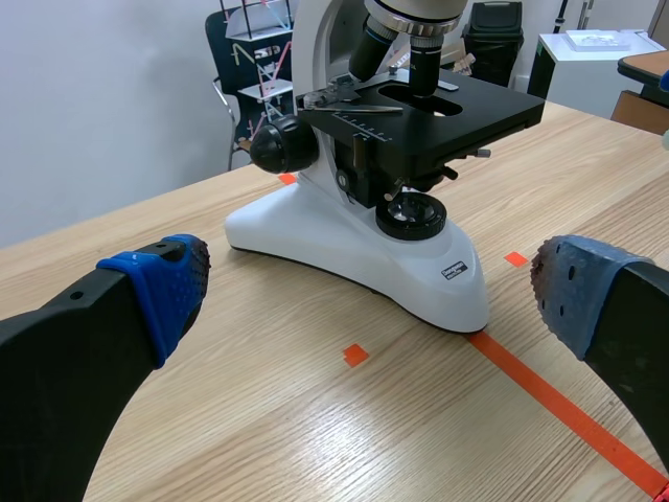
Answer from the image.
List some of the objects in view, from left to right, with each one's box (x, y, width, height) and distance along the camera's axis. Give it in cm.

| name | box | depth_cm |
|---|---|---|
| black chair | [205, 12, 87, 146] | 137.4 |
| white microscope | [225, 0, 319, 334] | 28.4 |
| black trash bin | [463, 1, 61, 86] | 187.3 |

